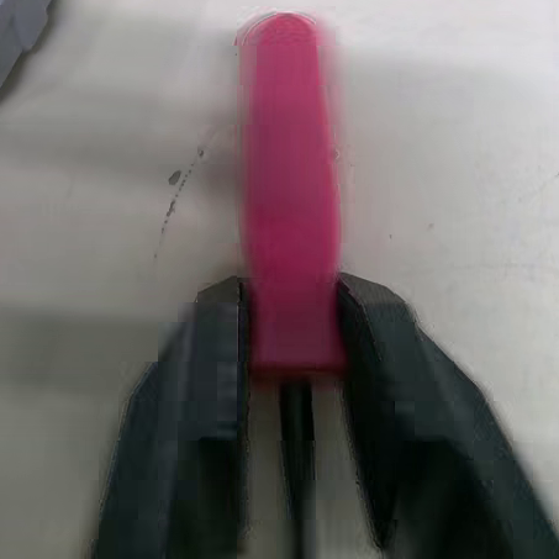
How wide is the pink perforated handle at (290,216) from the gripper's point of view? Round it.
2 centimeters
What is the depth value of the pink perforated handle at (290,216)?
A) 19 centimeters
B) 37 centimeters
C) 10 centimeters
D) 5 centimeters
C
